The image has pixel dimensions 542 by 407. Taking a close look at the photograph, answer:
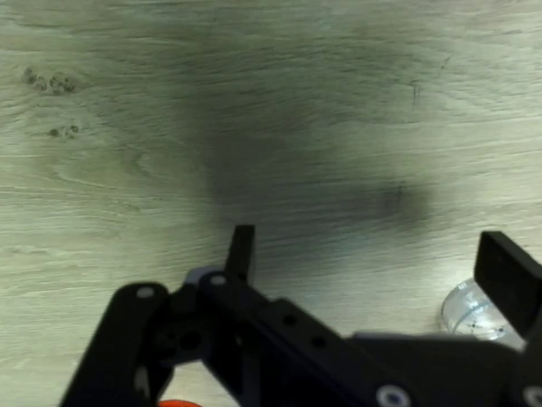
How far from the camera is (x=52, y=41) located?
0.207 m

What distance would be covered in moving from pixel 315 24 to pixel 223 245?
0.474ft

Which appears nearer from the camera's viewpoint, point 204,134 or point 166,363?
point 166,363

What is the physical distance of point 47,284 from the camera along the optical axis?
289mm

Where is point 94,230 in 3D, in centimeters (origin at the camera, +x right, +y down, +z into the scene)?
(-11.2, 1.7, 26.5)

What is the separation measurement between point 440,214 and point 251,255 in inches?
6.67

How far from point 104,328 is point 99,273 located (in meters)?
0.206

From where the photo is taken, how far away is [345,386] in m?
0.071

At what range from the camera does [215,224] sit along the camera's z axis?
0.866 feet

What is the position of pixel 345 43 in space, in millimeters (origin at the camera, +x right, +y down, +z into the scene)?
(37, -81, 208)

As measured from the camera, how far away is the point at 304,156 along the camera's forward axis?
24.0 cm

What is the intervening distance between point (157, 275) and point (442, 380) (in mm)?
232

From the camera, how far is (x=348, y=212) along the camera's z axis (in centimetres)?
26.0

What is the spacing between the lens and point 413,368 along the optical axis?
86 mm

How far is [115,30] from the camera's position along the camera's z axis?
20.5 centimetres

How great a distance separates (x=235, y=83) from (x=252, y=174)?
0.054 metres

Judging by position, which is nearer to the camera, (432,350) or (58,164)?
(432,350)

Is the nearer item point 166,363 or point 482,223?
point 166,363

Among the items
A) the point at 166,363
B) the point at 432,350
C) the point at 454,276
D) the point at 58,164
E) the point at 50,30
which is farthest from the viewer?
the point at 454,276

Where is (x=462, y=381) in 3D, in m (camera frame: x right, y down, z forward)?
(0.038, 0.036, 0.082)

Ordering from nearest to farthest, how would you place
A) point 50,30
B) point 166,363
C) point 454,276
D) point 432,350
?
point 432,350
point 166,363
point 50,30
point 454,276

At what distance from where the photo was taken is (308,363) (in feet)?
0.259

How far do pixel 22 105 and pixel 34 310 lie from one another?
0.508ft
